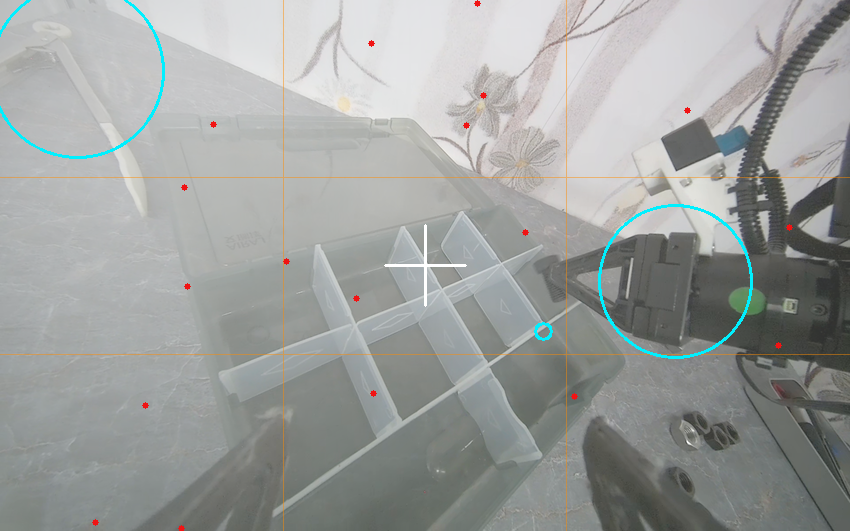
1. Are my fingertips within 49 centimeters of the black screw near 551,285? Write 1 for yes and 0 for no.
1
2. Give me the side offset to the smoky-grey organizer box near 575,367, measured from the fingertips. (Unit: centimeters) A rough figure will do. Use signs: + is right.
15
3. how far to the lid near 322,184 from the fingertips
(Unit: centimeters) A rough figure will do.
29
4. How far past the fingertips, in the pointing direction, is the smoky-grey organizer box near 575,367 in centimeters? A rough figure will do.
17
